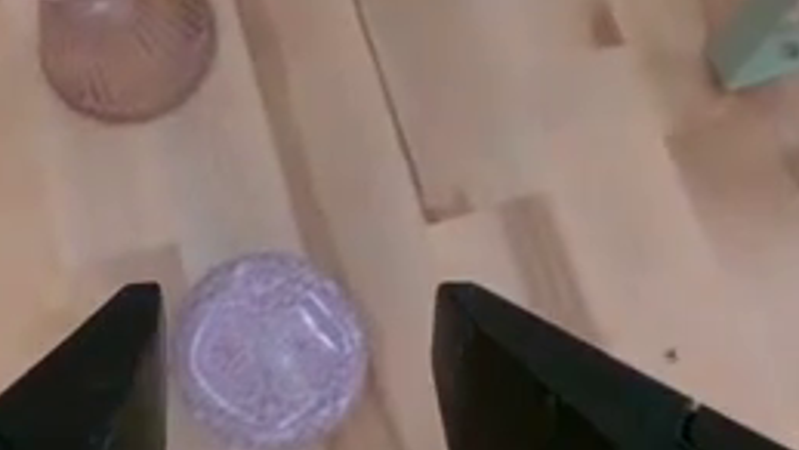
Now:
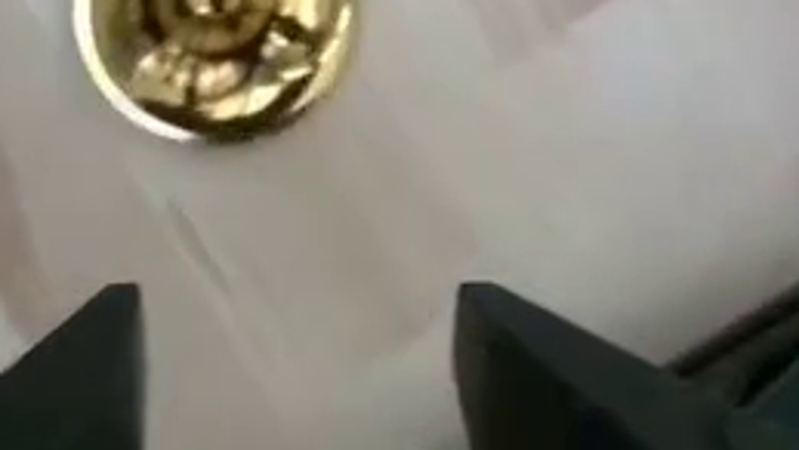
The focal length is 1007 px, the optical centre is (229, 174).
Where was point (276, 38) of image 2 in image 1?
out of view
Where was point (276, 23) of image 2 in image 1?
out of view
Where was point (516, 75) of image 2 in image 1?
out of view
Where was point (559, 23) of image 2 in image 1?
out of view
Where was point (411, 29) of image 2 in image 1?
out of view
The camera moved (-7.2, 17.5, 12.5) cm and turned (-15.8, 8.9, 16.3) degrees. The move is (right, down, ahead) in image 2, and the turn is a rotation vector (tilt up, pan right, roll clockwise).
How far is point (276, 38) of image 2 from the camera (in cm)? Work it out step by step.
Same point in image 1: out of view, so can't triangulate
Estimated depth ~ 24.3 cm
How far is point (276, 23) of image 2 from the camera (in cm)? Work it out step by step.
Same point in image 1: out of view, so can't triangulate
Estimated depth ~ 24.2 cm
